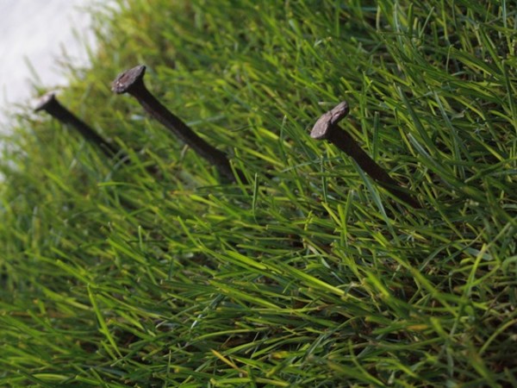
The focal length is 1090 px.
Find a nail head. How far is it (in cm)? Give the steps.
Location: (329, 121)
Edge pixels: (312, 137), (347, 103)
Apparent span = √((347 − 312)² + (137 − 103)²) = 49 px
Physical span ≈ 1.8 cm
Depth = focal length × physical span ÷ apparent span = 1090 × 1.8 ÷ 49 = 40.0 cm
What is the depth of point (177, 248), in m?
0.496
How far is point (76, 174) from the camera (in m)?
0.638
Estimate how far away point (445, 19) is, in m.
0.488
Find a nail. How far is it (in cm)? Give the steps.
Location: (168, 118)
Edge pixels: (118, 75), (233, 177)
Apparent span = √((233 − 118)² + (177 − 75)²) = 154 px
Physical span ≈ 6.8 cm
Depth = focal length × physical span ÷ apparent span = 1090 × 6.8 ÷ 154 = 48.1 cm
